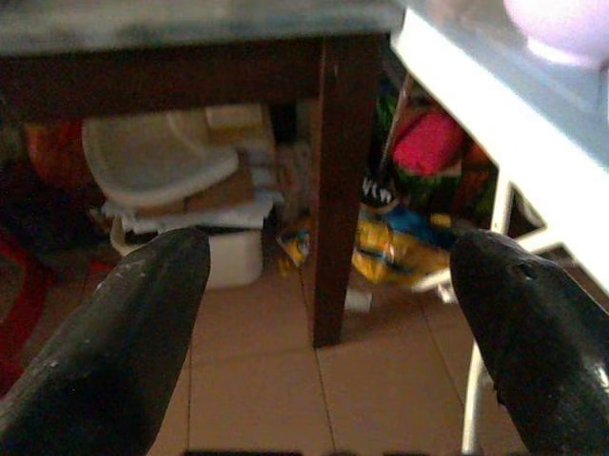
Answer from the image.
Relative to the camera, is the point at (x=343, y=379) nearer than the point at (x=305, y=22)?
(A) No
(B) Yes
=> (A) No
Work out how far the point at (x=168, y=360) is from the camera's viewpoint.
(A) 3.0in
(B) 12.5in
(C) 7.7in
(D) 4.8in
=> (A) 3.0in
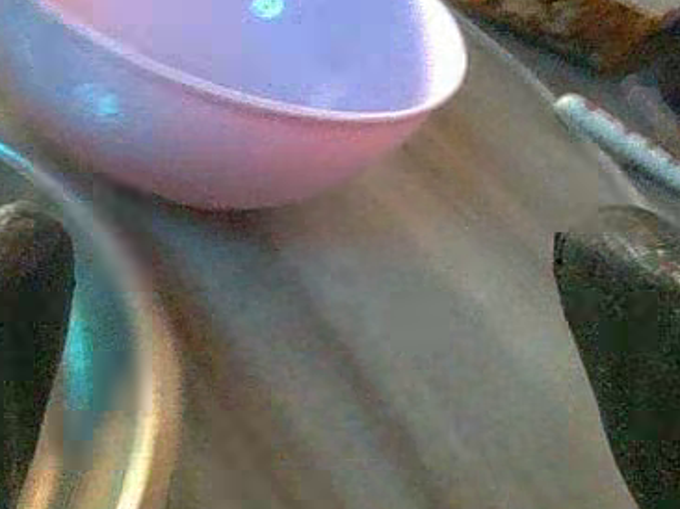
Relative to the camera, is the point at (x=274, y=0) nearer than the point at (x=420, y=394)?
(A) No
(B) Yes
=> (A) No
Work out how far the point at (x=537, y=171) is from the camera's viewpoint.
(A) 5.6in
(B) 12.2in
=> (B) 12.2in
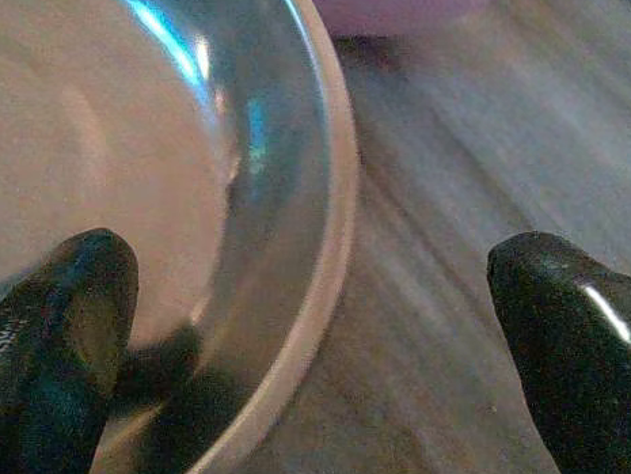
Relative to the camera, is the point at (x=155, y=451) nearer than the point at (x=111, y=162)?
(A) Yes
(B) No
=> (A) Yes
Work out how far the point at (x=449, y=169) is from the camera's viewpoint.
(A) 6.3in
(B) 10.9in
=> (A) 6.3in
